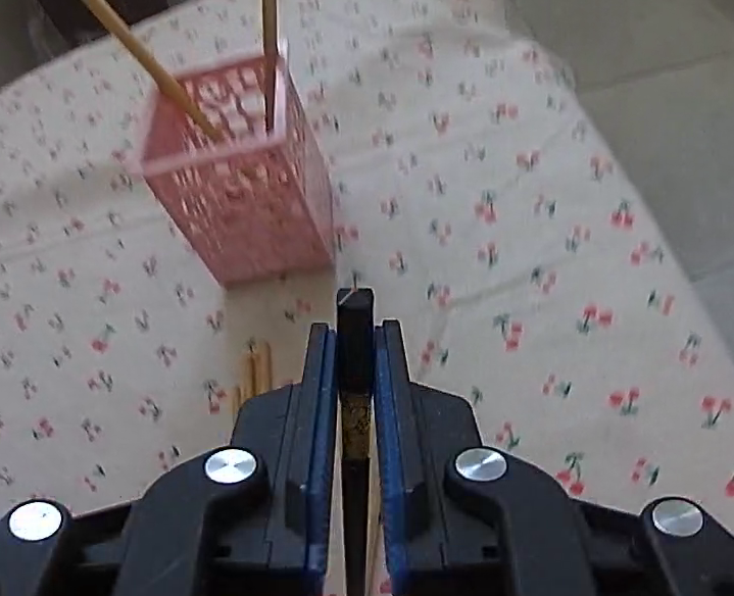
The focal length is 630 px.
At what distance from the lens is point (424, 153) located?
0.371 metres

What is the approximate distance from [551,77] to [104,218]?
320 millimetres

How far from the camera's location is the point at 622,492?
24.6cm

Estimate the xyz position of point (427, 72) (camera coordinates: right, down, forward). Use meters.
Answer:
(0.042, -0.153, 0.410)

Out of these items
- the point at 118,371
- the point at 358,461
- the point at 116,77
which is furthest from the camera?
the point at 116,77

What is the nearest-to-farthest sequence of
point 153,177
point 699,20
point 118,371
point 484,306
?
point 153,177, point 484,306, point 118,371, point 699,20

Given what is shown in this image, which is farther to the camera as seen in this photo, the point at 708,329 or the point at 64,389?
the point at 64,389

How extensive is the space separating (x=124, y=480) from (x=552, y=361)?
220 millimetres

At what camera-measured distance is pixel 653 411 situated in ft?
0.851

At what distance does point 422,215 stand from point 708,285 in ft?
1.214

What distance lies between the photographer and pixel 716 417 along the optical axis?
0.249 meters

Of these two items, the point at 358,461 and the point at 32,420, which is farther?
the point at 32,420

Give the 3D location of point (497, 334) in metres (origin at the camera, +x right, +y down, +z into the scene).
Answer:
(0.063, 0.018, 0.300)

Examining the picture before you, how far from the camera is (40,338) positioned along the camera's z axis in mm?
363

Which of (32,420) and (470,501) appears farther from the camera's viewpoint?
(32,420)

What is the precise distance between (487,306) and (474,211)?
61 millimetres

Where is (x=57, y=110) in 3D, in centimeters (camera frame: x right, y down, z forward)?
(-27.4, -15.6, 48.9)

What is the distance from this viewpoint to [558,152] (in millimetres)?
348

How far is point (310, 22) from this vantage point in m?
0.466

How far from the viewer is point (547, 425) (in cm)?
27.1

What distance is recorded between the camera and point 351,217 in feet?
1.176

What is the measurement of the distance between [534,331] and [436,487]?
23.2 cm

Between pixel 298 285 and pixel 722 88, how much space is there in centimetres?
63.8
